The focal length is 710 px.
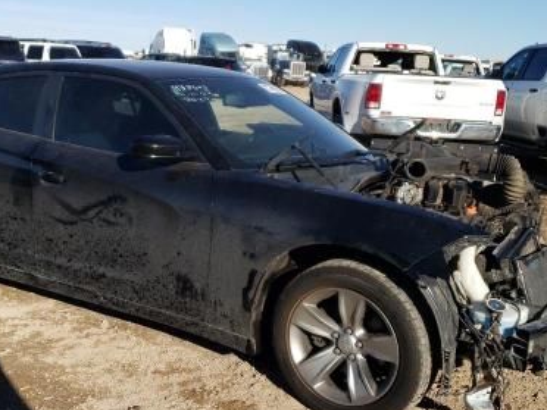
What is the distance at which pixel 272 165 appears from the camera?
3686 mm

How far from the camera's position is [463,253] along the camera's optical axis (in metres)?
3.33

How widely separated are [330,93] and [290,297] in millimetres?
7975

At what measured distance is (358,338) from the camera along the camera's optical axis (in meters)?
3.27

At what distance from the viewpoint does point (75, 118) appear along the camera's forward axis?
162 inches

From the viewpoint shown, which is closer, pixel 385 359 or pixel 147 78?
pixel 385 359

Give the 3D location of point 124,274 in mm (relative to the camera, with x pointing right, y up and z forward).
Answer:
(-802, -371, 3757)

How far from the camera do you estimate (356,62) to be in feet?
38.9

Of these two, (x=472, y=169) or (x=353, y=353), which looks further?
(x=472, y=169)

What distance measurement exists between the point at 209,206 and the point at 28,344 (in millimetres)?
1390

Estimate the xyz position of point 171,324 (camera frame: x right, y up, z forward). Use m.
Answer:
(-0.54, -0.63, 3.70)

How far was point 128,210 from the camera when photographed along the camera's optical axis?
373 cm

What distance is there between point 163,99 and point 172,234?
2.60 feet

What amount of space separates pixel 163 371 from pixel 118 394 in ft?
1.13

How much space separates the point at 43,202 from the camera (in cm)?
400

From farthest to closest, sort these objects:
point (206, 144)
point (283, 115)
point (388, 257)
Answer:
point (283, 115) > point (206, 144) > point (388, 257)

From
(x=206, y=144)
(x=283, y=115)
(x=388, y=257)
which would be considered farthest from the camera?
(x=283, y=115)

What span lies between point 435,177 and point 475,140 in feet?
18.3

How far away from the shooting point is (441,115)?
30.2ft

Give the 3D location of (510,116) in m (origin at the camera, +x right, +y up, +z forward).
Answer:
(3.60, 1.34, 11.40)

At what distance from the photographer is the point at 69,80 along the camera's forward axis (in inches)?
166

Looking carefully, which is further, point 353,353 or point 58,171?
point 58,171

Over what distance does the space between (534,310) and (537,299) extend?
0.26ft
